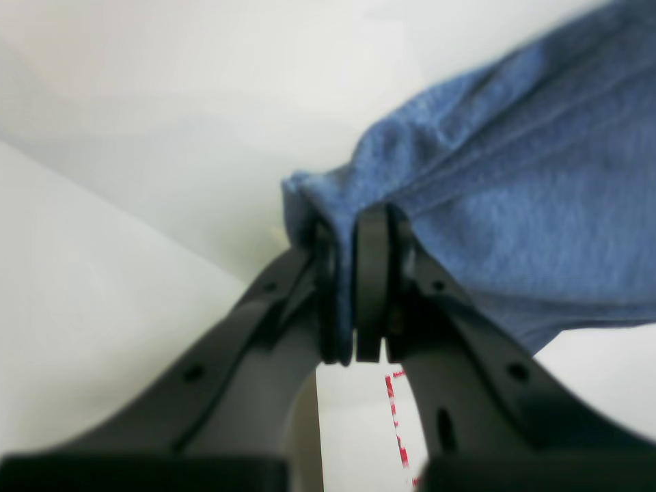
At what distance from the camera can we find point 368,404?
61.9 cm

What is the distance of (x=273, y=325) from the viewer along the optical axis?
7.7cm

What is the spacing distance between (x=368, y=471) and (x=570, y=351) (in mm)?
342

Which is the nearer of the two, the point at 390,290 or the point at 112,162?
the point at 390,290

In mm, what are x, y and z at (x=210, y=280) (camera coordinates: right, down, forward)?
(-240, 71, 787)

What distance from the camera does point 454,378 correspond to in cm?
7.0

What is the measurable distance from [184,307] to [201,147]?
0.978ft

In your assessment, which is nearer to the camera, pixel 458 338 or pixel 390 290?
pixel 458 338

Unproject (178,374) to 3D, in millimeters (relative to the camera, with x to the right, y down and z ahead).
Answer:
(-25, 22, 64)

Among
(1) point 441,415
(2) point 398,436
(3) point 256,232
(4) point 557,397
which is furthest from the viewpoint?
(3) point 256,232

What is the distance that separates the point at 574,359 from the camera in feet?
1.48

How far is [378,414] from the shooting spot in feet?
1.96

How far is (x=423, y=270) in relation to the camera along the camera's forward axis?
0.09 metres

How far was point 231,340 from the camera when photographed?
71 mm

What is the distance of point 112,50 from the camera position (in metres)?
0.52

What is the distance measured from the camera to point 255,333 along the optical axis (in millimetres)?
73

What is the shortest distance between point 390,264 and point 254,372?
42 mm

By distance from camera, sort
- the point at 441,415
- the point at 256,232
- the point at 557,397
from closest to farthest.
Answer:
the point at 557,397
the point at 441,415
the point at 256,232

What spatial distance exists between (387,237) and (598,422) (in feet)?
0.19

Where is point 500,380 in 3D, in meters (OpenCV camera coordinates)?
(0.028, 0.022, 0.058)

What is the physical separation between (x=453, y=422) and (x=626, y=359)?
49.2cm

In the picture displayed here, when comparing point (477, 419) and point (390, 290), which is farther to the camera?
point (390, 290)
